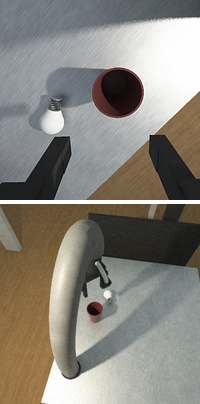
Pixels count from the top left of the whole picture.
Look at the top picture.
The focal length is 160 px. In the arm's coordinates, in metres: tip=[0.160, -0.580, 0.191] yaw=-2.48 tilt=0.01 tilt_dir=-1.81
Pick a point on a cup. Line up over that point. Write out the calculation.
Cup: pixel (117, 92)
Spot straight below the gripper: (108, 96)
Gap right in the picture: about 0.020 m
Gap up in the picture: about 0.002 m
Picture right, in the arm's axes = (cos(yaw), sin(yaw)) = (cos(-2.48), sin(-2.48)) = (-0.789, -0.614)
Picture up, in the arm's axes = (-sin(yaw), cos(yaw)) = (0.614, -0.789)
Move = gap right * picture right + gap up * picture up = 0.020 * (-0.789, -0.614) + 0.002 * (0.614, -0.789) = (-0.015, -0.014) m
Goal = tip + move = (0.160, -0.580) + (-0.015, -0.014) = (0.145, -0.594) m
Length of the move = sqrt((-0.015)^2 + (-0.014)^2) = 0.021 m
Lined up before moving (within 0.02 m)? 0.021 >= 0.02, so no
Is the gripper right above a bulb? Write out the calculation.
Bulb: pixel (53, 117)
Spot straight below the gripper: (108, 96)
Gap right in the picture: about -0.112 m
Gap up in the picture: about -0.037 m
Picture right, in the arm's axes = (cos(yaw), sin(yaw)) = (cos(-2.48), sin(-2.48)) = (-0.789, -0.614)
Picture up, in the arm's axes = (-sin(yaw), cos(yaw)) = (0.614, -0.789)
Move = gap right * picture right + gap up * picture up = -0.112 * (-0.789, -0.614) + (-0.037) * (0.614, -0.789) = (0.066, 0.098) m
Goal = tip + move = (0.160, -0.580) + (0.066, 0.098) = (0.226, -0.482) m
Length of the move = sqrt(0.066^2 + 0.098^2) = 0.118 m
Lined up (within 0.02 m)? 0.118 >= 0.02, so no
